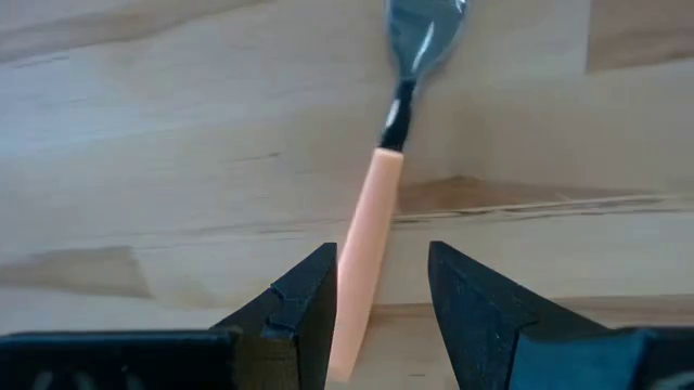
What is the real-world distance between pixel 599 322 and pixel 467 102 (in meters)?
0.116

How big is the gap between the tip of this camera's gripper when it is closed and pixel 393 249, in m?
0.044

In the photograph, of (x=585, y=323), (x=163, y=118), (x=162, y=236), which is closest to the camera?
(x=585, y=323)

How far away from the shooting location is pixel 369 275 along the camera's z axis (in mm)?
153

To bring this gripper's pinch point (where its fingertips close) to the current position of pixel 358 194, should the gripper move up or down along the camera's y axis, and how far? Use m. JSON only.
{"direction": "up", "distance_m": 0.019}

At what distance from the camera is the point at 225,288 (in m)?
0.175

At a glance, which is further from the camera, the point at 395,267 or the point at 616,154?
the point at 395,267

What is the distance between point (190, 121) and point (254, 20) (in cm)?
4.8

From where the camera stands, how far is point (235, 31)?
0.409 ft

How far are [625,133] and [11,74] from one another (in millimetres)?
237

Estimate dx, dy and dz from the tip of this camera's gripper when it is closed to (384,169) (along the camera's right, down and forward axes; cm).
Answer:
(0.1, -2.9, 2.6)

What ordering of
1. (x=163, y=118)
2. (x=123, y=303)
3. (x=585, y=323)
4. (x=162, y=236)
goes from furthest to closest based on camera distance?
(x=123, y=303)
(x=162, y=236)
(x=163, y=118)
(x=585, y=323)

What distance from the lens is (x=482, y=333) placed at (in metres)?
0.072

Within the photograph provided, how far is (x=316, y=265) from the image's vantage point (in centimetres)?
8.6

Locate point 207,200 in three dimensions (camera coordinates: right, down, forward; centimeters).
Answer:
(-6.5, 0.2, 15.5)

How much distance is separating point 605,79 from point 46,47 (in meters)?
0.206

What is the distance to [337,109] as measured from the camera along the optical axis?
13.1 centimetres

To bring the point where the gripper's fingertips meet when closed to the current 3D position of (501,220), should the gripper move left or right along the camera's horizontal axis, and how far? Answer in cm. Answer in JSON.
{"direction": "right", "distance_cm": 4.8}

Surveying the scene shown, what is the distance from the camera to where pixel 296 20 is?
121 mm

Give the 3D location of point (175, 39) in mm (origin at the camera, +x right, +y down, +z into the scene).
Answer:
(-66, -58, 129)

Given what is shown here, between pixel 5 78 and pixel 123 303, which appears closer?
pixel 5 78

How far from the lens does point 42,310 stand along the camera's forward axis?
20.1cm

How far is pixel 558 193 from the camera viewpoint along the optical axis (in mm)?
133

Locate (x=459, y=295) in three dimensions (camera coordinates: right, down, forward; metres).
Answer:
(0.025, 0.023, 0.082)

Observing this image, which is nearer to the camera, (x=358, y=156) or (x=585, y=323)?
(x=585, y=323)

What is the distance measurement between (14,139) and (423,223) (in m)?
0.185

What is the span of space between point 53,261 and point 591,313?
26.5 centimetres
